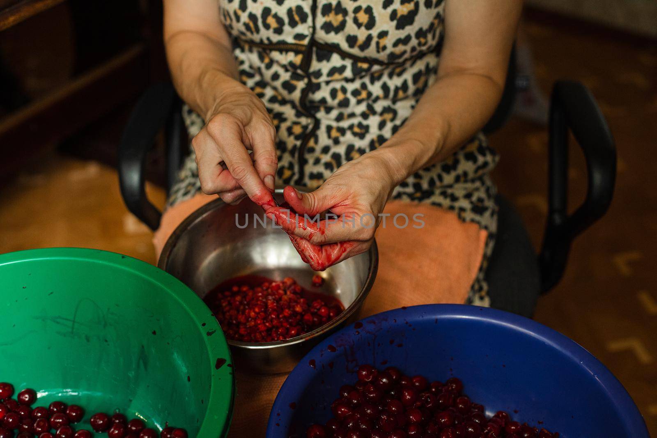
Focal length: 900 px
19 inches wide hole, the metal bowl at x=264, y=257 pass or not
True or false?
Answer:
true
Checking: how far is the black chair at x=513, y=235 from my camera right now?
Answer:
46.8 inches
